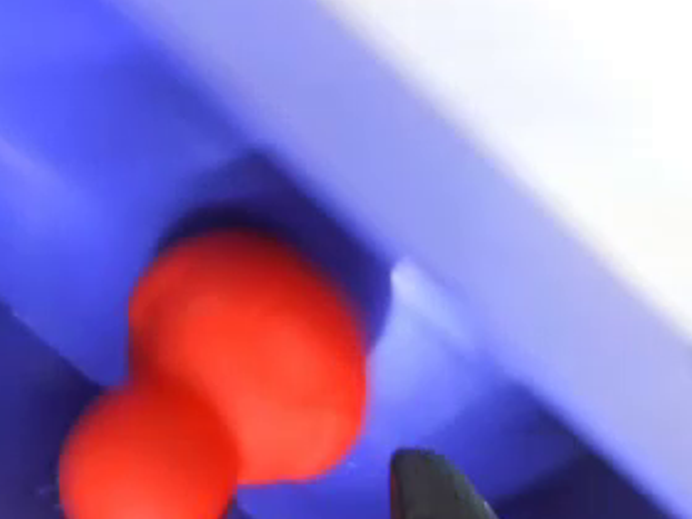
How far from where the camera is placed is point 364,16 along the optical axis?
6.94 inches

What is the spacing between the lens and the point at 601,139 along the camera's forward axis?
6.99 inches

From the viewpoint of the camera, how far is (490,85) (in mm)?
177

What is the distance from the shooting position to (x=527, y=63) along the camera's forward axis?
175mm

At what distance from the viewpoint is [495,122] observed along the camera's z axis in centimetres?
17.9

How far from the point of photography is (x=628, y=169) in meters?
0.178
